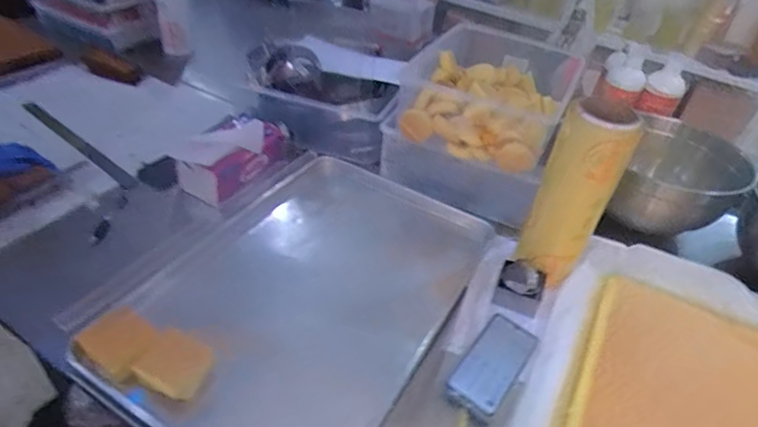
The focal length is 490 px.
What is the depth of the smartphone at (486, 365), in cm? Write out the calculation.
Edge pixels: (521, 326), (468, 408)
Physical span parallel to the image plane ≈ 13.8 cm
Apparent span = √((521 - 468)² + (408 - 326)²) = 98 px
Depth = focal length · physical span / apparent span = 490 · 13.8 / 98 = 69.0 cm
